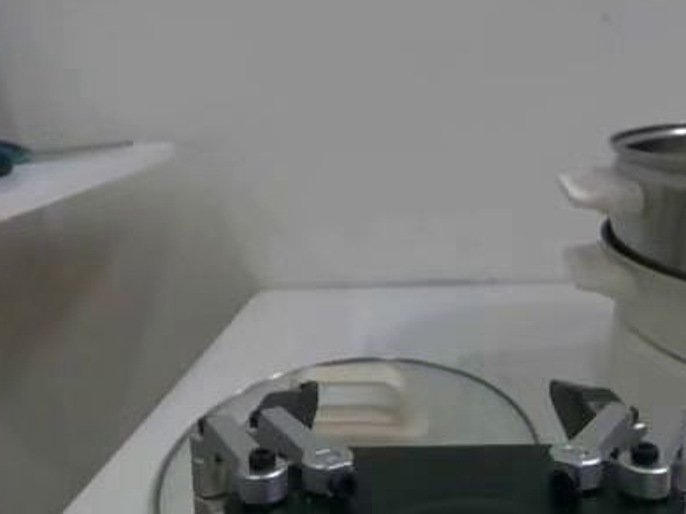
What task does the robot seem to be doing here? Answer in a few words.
Probably reaching for cookware

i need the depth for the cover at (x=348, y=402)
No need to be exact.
In this image, the depth of the cover at (x=348, y=402) is roughly 0.43 m.

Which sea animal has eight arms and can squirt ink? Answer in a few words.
An octopus

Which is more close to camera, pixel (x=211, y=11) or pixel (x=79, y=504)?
Comparing pixel (x=211, y=11) and pixel (x=79, y=504), the smaller distance from the camera belongs to pixel (x=79, y=504).

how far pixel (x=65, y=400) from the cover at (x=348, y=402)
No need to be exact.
The distance separating pixel (x=65, y=400) and the cover at (x=348, y=402) is roughly 0.65 m.

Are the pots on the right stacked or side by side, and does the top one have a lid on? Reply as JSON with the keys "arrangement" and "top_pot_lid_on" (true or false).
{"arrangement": "stacked", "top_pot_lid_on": false}

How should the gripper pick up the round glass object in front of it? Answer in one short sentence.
Grip it gently by its pale handle and keep it level so the glass doesn't knock against anything.

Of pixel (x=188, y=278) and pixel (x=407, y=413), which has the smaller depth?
Of pixel (x=407, y=413) and pixel (x=188, y=278), the one nearer the lens is pixel (x=407, y=413).

